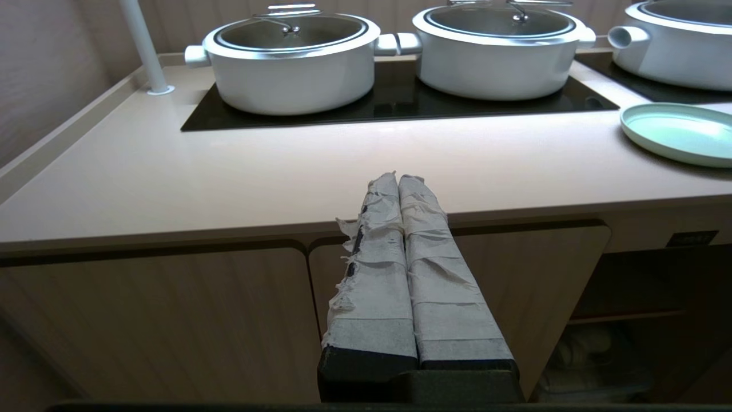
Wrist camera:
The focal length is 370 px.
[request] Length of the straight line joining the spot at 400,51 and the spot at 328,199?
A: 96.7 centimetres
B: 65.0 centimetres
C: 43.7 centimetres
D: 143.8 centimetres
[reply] C
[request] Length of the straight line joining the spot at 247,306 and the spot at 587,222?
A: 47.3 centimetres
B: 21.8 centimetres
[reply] A
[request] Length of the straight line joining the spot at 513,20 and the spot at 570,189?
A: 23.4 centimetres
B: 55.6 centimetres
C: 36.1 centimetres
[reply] B
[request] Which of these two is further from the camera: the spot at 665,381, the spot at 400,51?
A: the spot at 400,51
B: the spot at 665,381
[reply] B
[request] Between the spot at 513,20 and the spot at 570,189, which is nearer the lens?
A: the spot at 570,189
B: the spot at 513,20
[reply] A
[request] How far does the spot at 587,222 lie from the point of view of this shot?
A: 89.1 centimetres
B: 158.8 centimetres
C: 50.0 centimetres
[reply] C
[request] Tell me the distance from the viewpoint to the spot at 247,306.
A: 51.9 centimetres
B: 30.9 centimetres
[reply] A
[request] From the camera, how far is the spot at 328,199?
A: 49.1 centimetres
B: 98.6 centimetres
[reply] A
